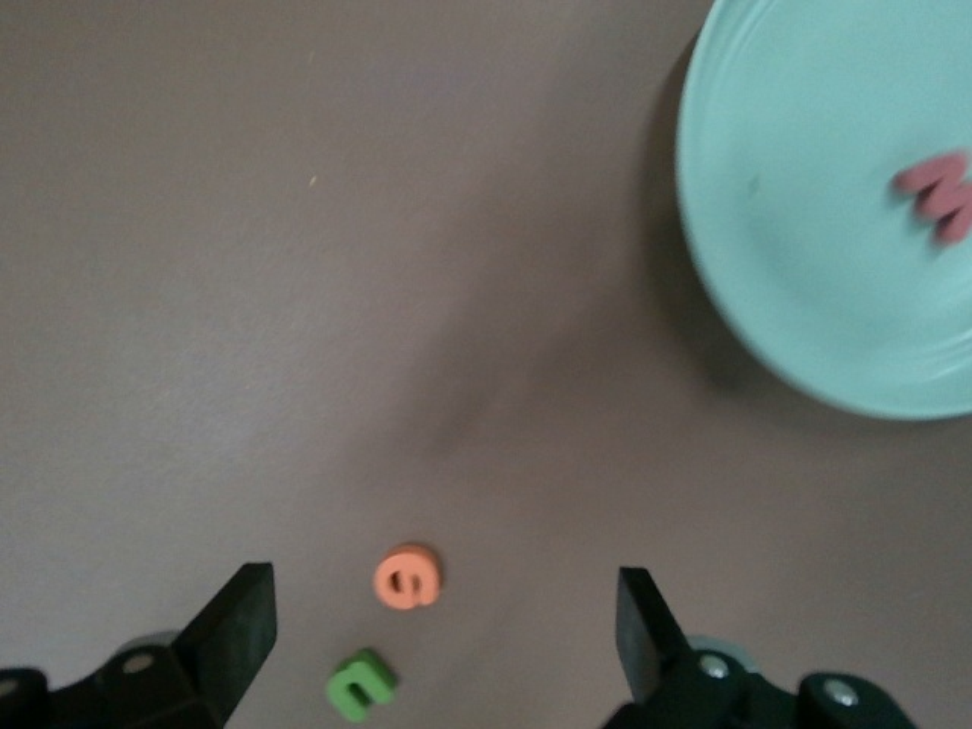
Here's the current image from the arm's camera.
Ignoring sideways offset, the blue plate at (x=814, y=97) is ahead of the fingertips along the gripper's pointing direction by 7.3 cm.
To grasp the blue plate at (x=814, y=97), the jaws have to slide right.
Aligning the fingers with the blue plate at (x=814, y=97), as seen in the wrist camera, takes a vertical move of 15.4 cm up.
